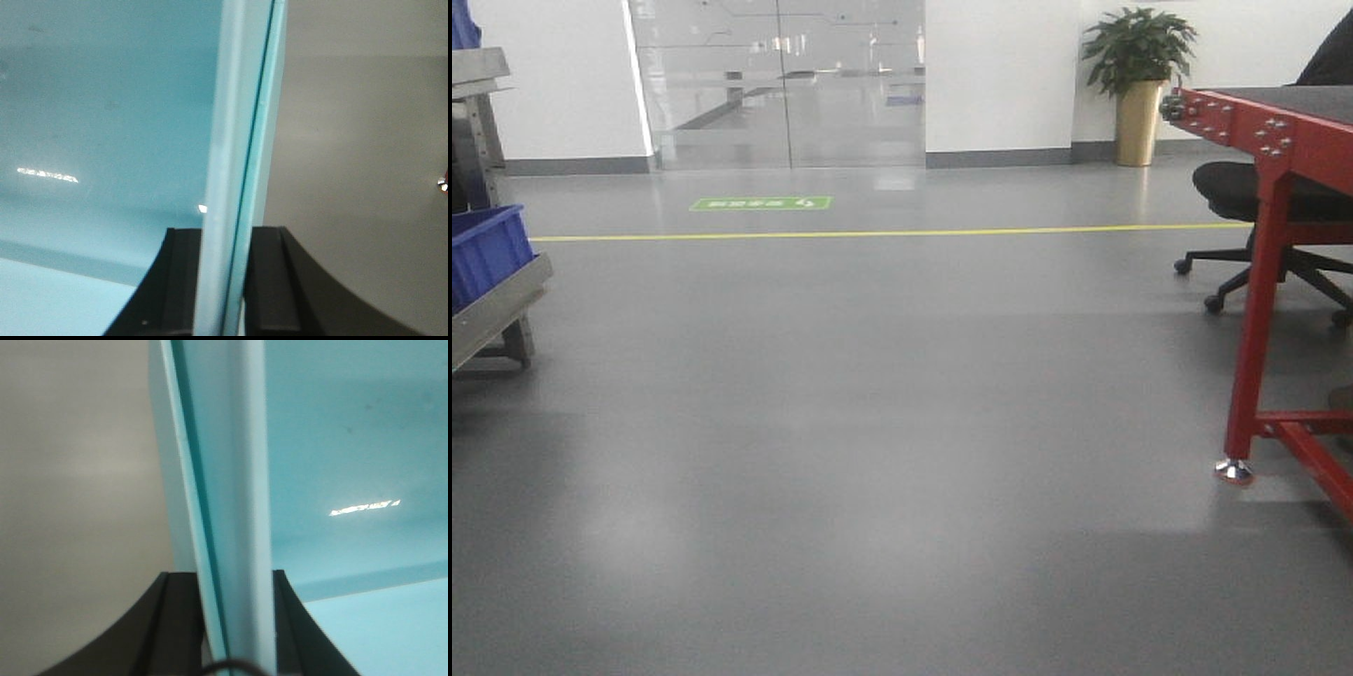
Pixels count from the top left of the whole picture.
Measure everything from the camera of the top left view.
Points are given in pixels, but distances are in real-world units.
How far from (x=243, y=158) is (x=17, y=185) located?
0.620 feet

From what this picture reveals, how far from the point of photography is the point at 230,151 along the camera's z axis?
0.264ft

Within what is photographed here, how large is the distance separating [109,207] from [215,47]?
0.12 m

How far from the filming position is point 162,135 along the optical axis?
218 millimetres

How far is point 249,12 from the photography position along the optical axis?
0.261ft

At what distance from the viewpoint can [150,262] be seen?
0.744ft

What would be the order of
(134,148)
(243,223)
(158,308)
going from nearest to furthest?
(158,308), (243,223), (134,148)

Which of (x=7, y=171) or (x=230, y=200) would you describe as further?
(x=7, y=171)

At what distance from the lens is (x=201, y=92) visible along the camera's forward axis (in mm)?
223

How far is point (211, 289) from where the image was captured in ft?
0.26

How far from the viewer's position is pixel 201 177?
0.23 meters

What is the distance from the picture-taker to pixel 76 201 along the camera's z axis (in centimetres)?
22.1

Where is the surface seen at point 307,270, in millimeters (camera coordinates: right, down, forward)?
(20, 28, 85)

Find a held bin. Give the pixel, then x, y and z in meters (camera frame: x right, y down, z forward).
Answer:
(231, 140), at (0.002, -0.004, 0.079)

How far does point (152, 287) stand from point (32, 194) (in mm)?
179

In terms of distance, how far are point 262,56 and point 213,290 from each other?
2.87 inches

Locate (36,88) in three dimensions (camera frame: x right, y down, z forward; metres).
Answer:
(-0.115, -0.042, 0.215)

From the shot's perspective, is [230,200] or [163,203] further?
[163,203]
